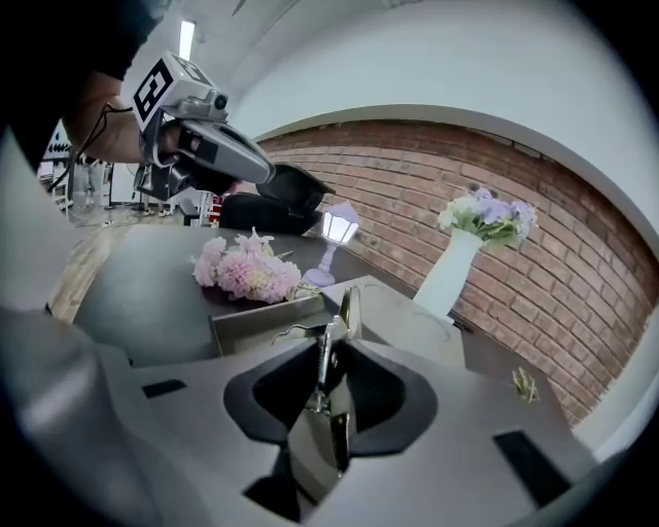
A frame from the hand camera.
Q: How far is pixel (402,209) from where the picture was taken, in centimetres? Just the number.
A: 59.6
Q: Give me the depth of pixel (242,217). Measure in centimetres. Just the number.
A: 50.0
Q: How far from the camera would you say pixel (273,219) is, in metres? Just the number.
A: 0.586
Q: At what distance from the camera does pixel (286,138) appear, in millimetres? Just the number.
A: 1151
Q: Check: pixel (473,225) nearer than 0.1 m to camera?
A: no
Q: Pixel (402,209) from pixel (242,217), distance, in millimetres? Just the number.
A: 623
